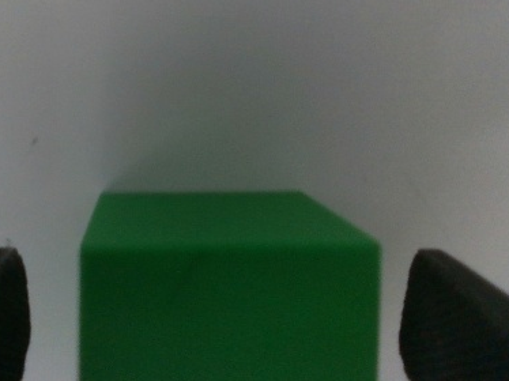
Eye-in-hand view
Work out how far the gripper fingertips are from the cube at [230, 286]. 6 millimetres.
